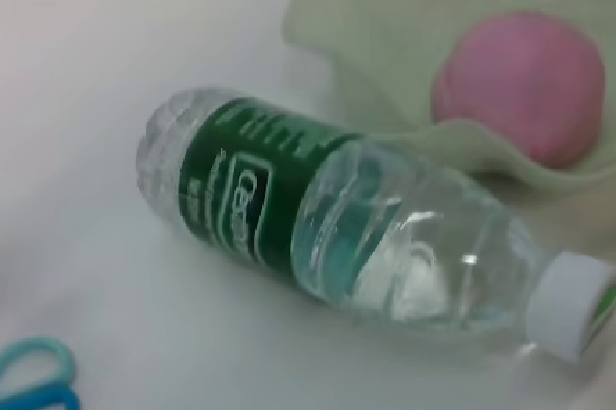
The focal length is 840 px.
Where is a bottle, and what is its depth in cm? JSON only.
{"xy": [394, 237], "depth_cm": 26.3}
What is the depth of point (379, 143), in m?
0.281
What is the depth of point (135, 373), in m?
0.307
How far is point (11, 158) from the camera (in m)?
0.406
